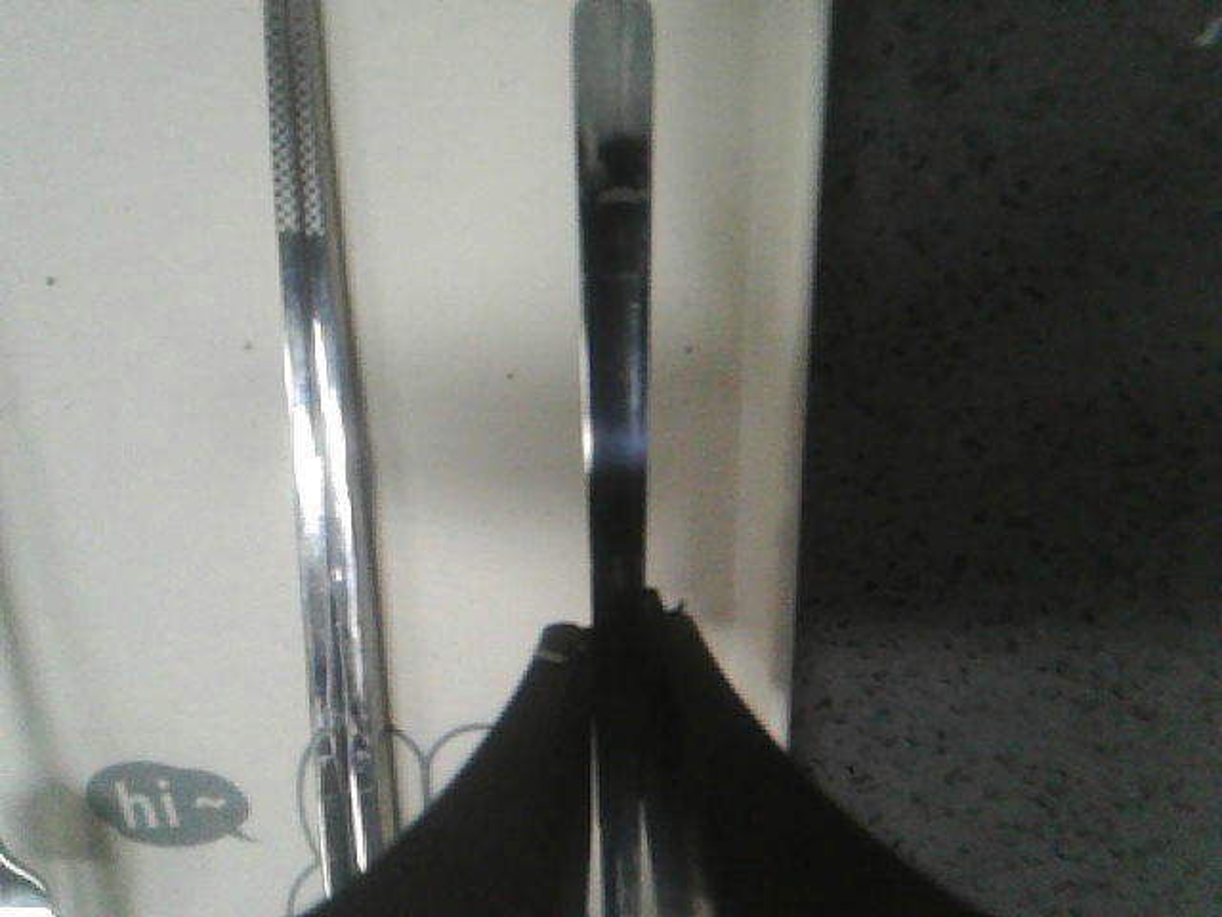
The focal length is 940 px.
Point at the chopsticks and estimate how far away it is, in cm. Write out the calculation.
Location: (316, 480)
Edges: (290, 448), (364, 442)
Size in pixels = √((364 − 290)² + (448 − 442)²) = 74 px
Actual size ≈ 1.3 cm
Depth = focal length × actual size ÷ size in pixels = 940 × 1.3 ÷ 74 = 16.5 cm
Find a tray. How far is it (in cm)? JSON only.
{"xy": [155, 287], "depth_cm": 15.4}
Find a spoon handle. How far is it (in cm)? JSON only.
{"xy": [615, 365], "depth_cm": 9.3}
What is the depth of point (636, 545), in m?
0.102
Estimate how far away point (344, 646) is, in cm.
16.6
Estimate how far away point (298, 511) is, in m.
0.161
